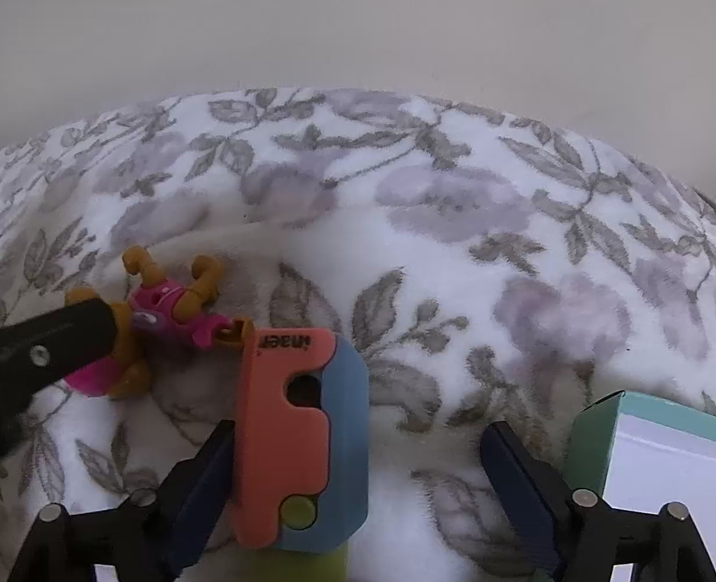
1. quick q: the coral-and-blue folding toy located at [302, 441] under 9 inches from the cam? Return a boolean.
True
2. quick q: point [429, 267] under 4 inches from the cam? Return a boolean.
False
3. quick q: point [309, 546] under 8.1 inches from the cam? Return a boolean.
True
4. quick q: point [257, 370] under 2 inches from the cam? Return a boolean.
False
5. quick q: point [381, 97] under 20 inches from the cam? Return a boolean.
True
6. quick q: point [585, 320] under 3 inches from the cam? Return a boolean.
False
